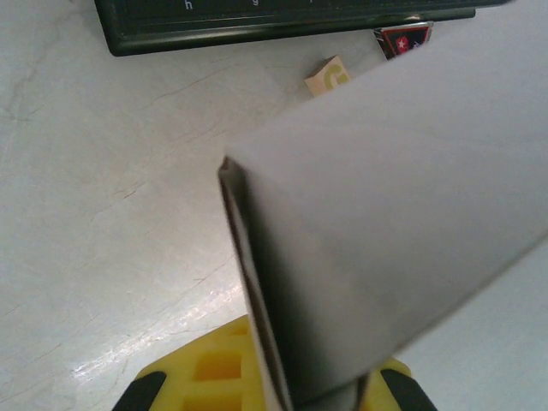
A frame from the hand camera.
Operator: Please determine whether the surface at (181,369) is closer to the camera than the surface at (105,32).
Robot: Yes
